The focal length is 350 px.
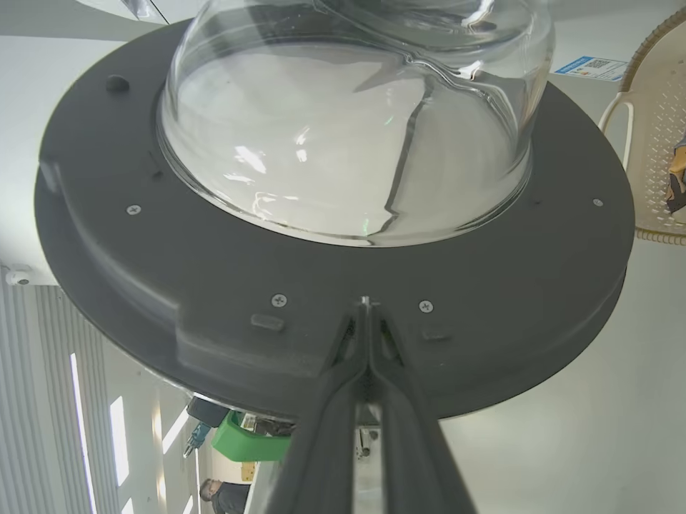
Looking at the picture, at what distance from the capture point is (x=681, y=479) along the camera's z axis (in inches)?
15.97

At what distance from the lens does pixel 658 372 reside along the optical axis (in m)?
0.466

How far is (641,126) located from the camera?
385 mm

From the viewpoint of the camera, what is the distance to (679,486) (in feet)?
1.328

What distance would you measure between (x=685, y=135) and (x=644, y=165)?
0.054m

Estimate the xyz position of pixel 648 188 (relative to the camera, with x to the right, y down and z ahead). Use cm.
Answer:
(34.2, -7.7, 37.9)

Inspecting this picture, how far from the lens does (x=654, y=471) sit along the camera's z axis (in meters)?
0.440

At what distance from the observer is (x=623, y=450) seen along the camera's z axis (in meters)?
0.490

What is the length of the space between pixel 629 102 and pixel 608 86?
27.8 centimetres

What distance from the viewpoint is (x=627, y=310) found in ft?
1.754

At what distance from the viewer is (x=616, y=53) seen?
49.8cm

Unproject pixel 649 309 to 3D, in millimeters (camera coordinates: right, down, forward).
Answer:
(446, 77, 495)

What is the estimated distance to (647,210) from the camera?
0.366m

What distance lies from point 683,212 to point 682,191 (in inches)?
1.99

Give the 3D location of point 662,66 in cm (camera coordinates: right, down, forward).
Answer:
(35.2, -21.2, 36.5)
